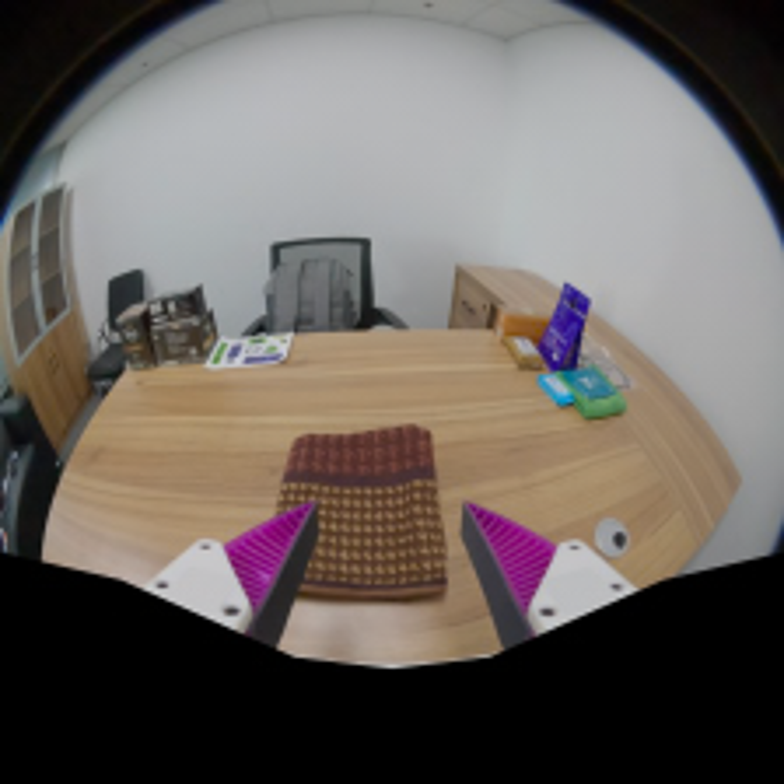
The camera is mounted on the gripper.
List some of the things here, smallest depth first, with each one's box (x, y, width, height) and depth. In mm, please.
- brown patterned towel: [276, 427, 172, 171]; 324 mm
- dark cardboard box: [147, 287, 59, 39]; 517 mm
- green packet: [556, 364, 70, 56]; 521 mm
- brown box: [150, 312, 67, 52]; 551 mm
- blue packet: [560, 368, 56, 31]; 554 mm
- blue packet: [536, 374, 38, 32]; 565 mm
- purple package: [539, 284, 53, 87]; 613 mm
- orange box: [494, 308, 56, 35]; 708 mm
- gray backpack: [266, 259, 94, 73]; 1022 mm
- black office chair: [242, 238, 164, 98]; 1149 mm
- wooden cabinet: [448, 266, 52, 63]; 1265 mm

